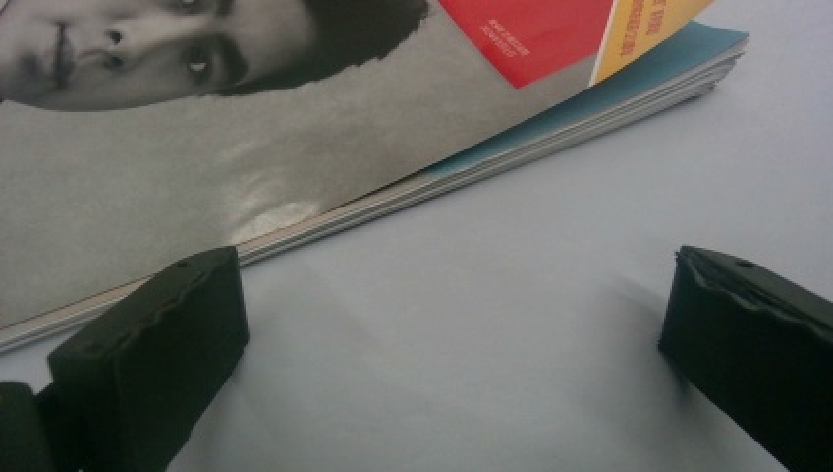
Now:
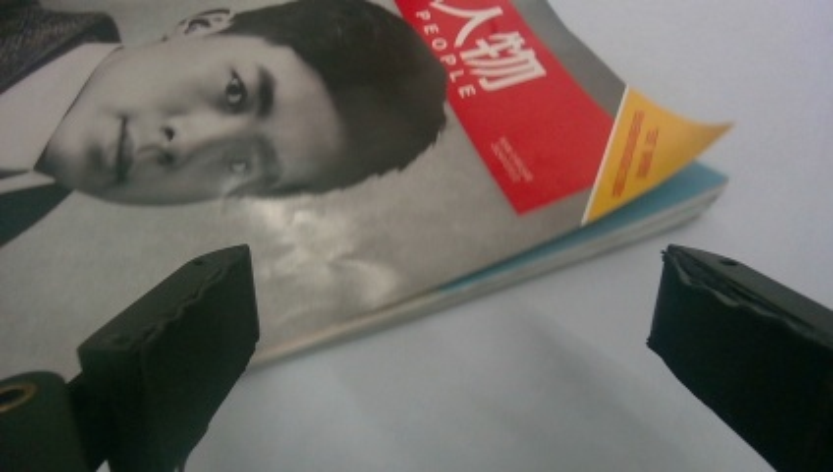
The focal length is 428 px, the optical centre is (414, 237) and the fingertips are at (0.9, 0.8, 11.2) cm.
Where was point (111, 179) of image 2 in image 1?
[48, 86]
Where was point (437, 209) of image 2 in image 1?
[424, 92]
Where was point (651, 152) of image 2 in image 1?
[661, 10]
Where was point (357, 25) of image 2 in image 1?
out of view
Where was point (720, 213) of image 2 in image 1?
[735, 84]
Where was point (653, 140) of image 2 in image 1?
[662, 1]
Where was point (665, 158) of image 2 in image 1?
[677, 12]
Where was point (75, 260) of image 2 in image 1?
[9, 170]
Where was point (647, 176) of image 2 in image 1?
[659, 31]
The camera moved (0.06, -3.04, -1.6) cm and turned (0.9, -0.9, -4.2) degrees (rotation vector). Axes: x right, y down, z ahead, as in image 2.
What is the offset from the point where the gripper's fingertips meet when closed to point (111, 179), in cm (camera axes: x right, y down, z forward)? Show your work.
Match in image 1: (48, 86)
Lens distortion: small
Corrected for the turn = (48, 86) rotated by (-0.9, 0.9, 4.2) degrees = (73, 70)
Disparity in y = 70 - 179 = -109 px
Pixels from centre = 70 - 237 = -167 px
Depth = (focal length * move down - pixels from centre * move ahead) / disparity = (428 * (-3.04) - (-167) * (-1.6)) / (-109) = (-1301.12 - 267.2) / (-109) = -1568.32 / (-109) = 14.4 cm
Right of the camera = (x - centre x) * depth / focal length = (111 - 414) * 14.4 / 428 = -10.2 cm
Down from the camera = (y - centre y) * depth / focal length = (179 - 237) * 14.4 / 428 = -2.0 cm
From the fingertips = (right, down, depth) - fingertips = (-10.2, -2.0, 14.4) - (0.9, 0.8, 11.2) = (-11.1, -2.8, 3.2) cm
If I closed now, would that point be between the fingertips? no
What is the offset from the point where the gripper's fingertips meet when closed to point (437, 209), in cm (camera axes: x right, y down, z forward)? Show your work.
Match in image 1: (424, 92)
Lens distortion: small
Corrected for the turn = (424, 92) rotated by (-0.9, 0.9, 4.2) degrees = (441, 101)
Disparity in y = 101 - 209 = -108 px
Pixels from centre = 101 - 237 = -136 px
Depth = (focal length * move down - pixels from centre * move ahead) / disparity = (428 * (-3.04) - (-136) * (-1.6)) / (-108) = (-1301.12 - 217.6) / (-108) = -1518.72 / (-108) = 14.1 cm
Right of the camera = (x - centre x) * depth / focal length = (437 - 414) * 14.1 / 428 = 0.8 cm
Down from the camera = (y - centre y) * depth / focal length = (209 - 237) * 14.1 / 428 = -0.9 cm
From the fingertips = (right, down, depth) - fingertips = (0.8, -0.9, 14.1) - (0.9, 0.8, 11.2) = (-0.1, -1.7, 2.9) cm
If I closed now, would that point be between the fingertips? no
